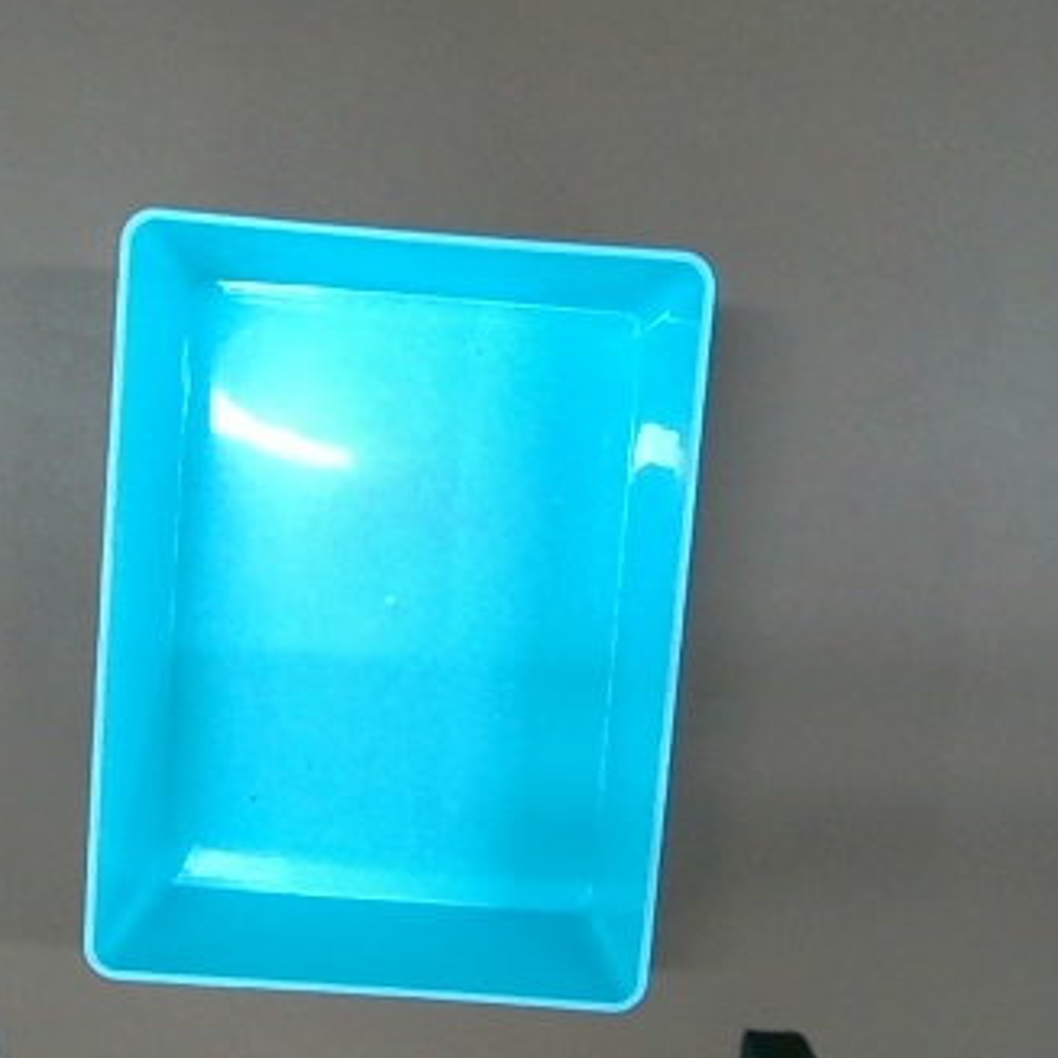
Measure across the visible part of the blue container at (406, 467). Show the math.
Physical size ≈ 32.3 cm
Edge pixels: (369, 991), (420, 232)
Size in pixels = √((420 − 369)² + (991 − 232)²) = 761 px
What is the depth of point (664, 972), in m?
0.645
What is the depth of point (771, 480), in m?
0.621
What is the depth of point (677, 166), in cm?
60.4
